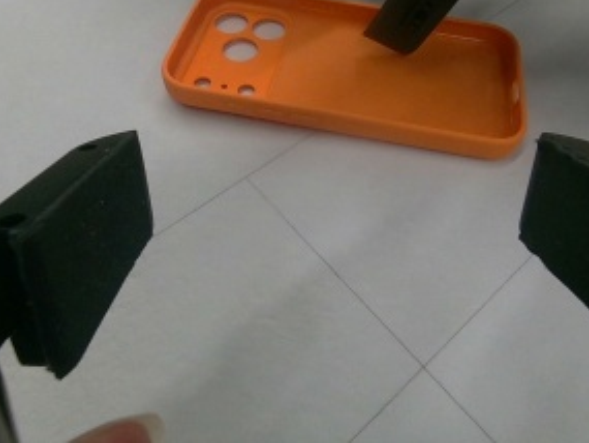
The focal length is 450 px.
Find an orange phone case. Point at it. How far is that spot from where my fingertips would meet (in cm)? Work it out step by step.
Where the fingertips would meet: pixel (325, 175), depth ≈ 10.8 cm
Orange phone case: pixel (273, 58), depth ≈ 20.9 cm
Ahead = object depth − fingertip depth = 20.9 − 10.8 = 10.1 cm
Right of the fingertips ≈ -2.0 cm
Down from the fingertips ≈ -5.9 cm
Total distance = √(ahead² + right² + down²) = √(10.1² + (-2.0)² + (-5.9)²) = 11.9 cm
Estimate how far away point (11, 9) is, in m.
0.231
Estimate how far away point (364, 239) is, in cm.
16.3
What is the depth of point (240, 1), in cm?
22.7
